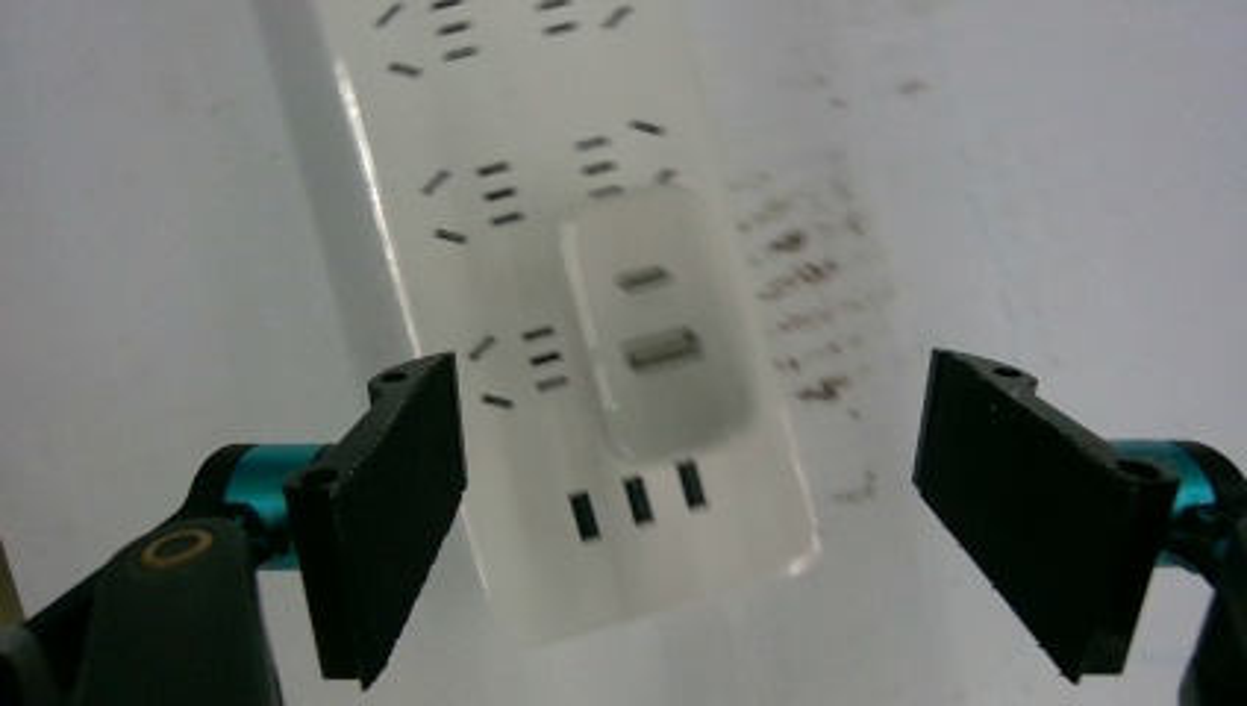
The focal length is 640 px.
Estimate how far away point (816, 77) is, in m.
0.190
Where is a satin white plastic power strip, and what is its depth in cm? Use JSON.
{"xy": [557, 233], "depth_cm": 15.8}
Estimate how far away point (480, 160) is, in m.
0.157
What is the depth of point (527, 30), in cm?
15.6
